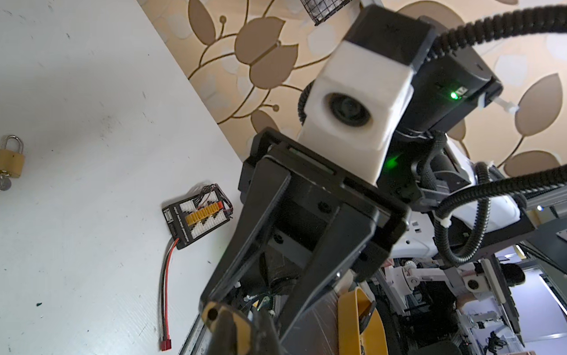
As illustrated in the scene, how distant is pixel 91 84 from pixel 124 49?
127 millimetres

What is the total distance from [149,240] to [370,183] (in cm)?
34.8

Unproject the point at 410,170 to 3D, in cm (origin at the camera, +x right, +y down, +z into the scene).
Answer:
(10.3, -0.7, 25.9)

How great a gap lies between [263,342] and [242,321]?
0.047ft

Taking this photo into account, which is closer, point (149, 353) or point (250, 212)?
point (250, 212)

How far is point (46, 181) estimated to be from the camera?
0.32 metres

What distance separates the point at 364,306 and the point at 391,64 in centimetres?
87.4

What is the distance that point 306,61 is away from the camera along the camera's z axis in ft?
2.21

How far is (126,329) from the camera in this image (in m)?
0.34

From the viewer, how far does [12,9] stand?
347 millimetres

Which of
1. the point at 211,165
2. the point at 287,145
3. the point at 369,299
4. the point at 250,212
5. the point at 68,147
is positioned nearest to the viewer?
the point at 250,212

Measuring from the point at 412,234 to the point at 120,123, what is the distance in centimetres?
47.7

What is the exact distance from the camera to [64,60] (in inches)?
15.37

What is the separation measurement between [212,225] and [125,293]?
0.625 ft

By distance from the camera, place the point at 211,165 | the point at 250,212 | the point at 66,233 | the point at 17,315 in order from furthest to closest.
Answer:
the point at 211,165 > the point at 66,233 > the point at 17,315 > the point at 250,212

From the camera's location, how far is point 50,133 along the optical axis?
0.34 meters

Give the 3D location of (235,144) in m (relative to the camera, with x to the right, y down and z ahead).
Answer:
(-0.137, -0.085, 0.795)

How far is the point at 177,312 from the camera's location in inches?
16.19

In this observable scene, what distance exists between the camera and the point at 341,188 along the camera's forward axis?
0.552ft

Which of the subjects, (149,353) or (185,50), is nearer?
(149,353)

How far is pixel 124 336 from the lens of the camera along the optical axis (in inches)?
13.27

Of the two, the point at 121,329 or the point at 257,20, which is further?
the point at 257,20

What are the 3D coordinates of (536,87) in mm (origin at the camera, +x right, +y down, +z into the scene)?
(482, -165, 627)
